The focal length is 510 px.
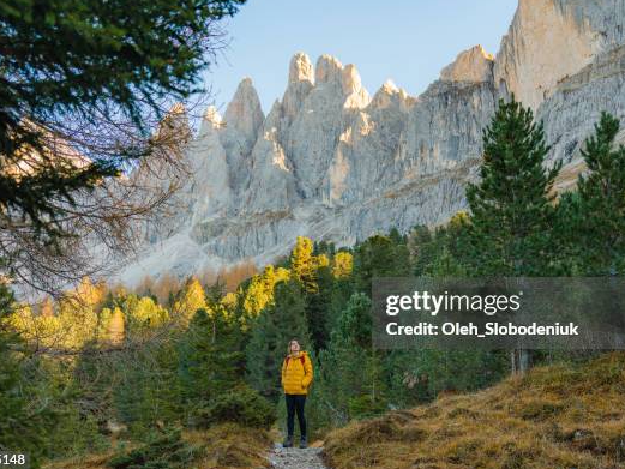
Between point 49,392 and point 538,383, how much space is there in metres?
13.0

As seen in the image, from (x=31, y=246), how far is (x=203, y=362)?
20879mm

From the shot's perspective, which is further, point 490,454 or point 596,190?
point 596,190

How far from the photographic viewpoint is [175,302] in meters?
6.67

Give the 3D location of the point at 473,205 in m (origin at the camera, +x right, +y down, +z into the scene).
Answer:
(6.41, -1.15, 20.38)

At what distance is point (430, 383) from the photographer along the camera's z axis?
2900 cm

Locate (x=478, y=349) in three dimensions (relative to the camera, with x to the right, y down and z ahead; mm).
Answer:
(8363, 5822, 25849)

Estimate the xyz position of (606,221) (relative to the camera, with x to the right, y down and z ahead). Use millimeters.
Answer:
(10454, -469, 18230)

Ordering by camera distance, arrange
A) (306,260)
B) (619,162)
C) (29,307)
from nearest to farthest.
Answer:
1. (29,307)
2. (619,162)
3. (306,260)

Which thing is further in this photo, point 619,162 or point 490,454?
point 619,162

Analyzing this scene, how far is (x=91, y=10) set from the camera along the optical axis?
366 cm

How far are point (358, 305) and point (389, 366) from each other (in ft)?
16.1

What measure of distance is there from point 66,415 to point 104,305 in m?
74.2

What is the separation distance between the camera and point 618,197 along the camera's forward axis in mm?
18671

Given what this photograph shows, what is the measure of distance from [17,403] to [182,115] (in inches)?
129

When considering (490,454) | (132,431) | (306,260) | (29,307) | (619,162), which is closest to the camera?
(29,307)

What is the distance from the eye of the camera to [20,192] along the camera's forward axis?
4550mm

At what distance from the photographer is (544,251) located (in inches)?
751

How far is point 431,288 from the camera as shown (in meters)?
29.0

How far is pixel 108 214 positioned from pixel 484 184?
16.8 meters

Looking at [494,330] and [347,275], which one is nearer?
[494,330]

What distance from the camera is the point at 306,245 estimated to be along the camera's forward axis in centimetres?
5288

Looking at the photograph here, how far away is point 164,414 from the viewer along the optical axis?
27642 millimetres
